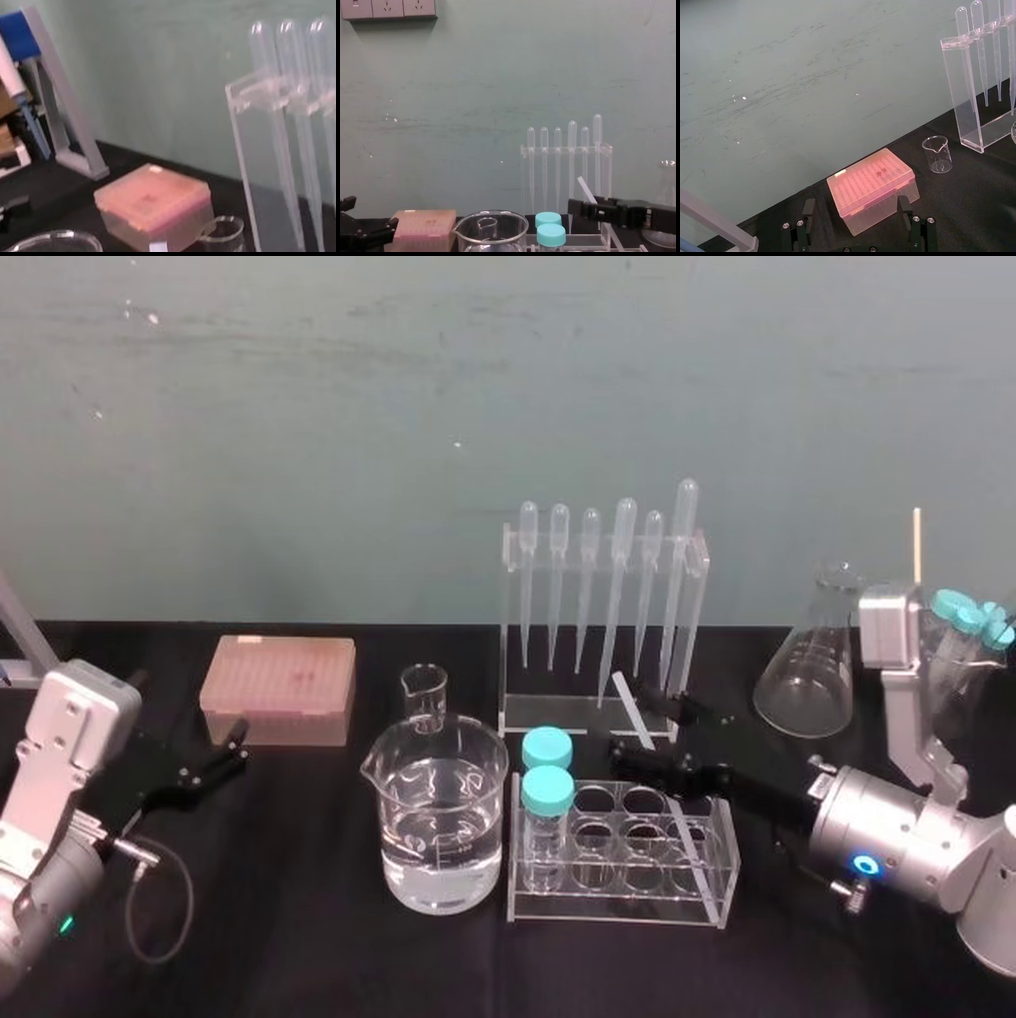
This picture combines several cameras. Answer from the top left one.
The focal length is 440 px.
Can you tell how far the surface at (17, 143) is from the camera? Tell me briefly.
I'd estimate 188.5cm.
Between the surface at (215, 44) and the surface at (323, 48), what's the distance? Tell me briefly.
Just about 68.7cm.
the surface at (215, 44) further from lens than the surface at (51, 33)
nope
How far apart, point to point, are the surface at (126, 18) and the surface at (52, 210)? Tell me briefly.
Estimated: 64.3cm.
Who is nearer to the camera, the surface at (126, 18) or the surface at (52, 210)? Tell me briefly.
It's the surface at (52, 210).
In terms of depth, which comes first from the camera: the surface at (227, 117) or the surface at (323, 48)? Tell me briefly.
the surface at (323, 48)
Say how far the surface at (227, 117) is from the surface at (51, 33). Tell me briefly.
83.6cm
